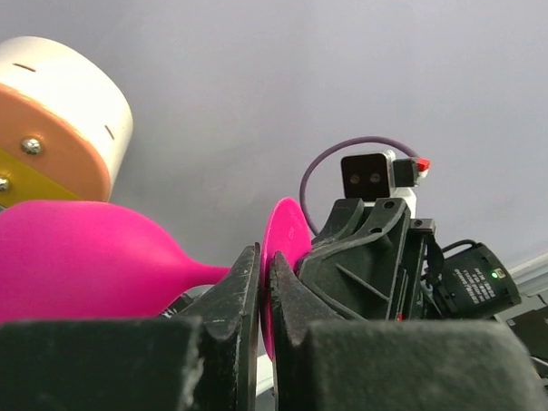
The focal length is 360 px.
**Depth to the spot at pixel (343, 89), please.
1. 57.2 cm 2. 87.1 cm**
1.

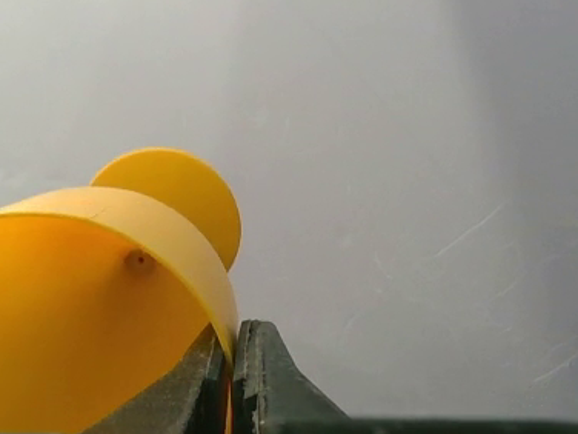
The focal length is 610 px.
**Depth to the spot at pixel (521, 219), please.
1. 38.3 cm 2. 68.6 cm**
2.

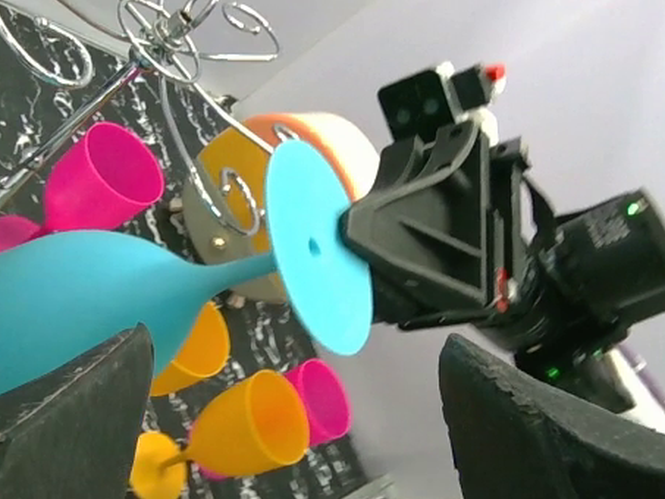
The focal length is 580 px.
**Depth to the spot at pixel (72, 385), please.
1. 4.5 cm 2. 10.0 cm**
2.

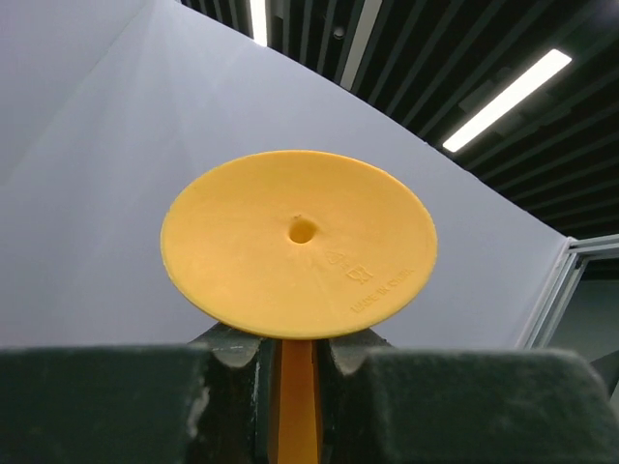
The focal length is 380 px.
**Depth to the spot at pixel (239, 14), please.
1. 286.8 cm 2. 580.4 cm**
1.

